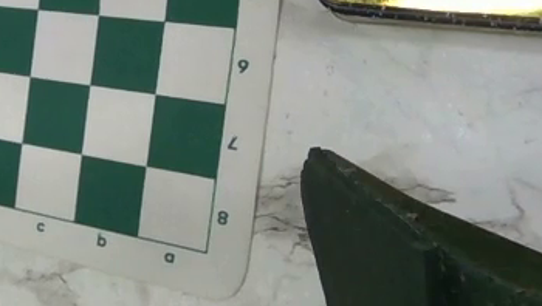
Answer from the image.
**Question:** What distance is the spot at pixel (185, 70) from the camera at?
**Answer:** around 33.3 cm

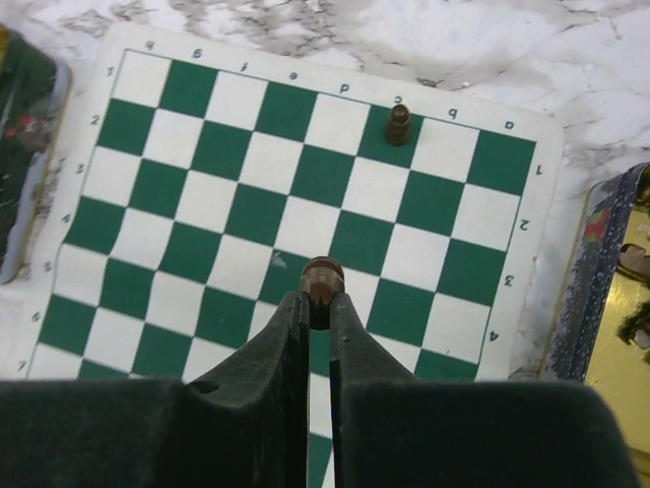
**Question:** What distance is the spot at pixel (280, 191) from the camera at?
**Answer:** around 30.3 cm

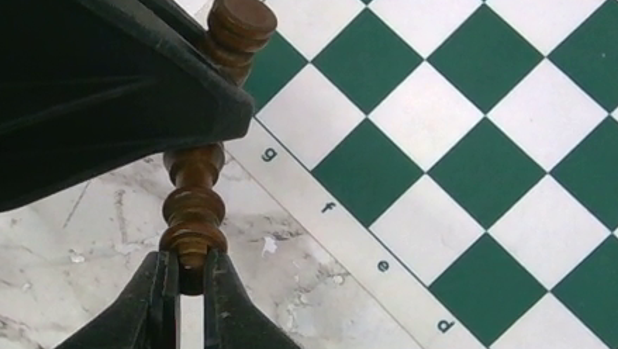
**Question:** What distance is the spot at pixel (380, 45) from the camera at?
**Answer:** around 29.5 cm

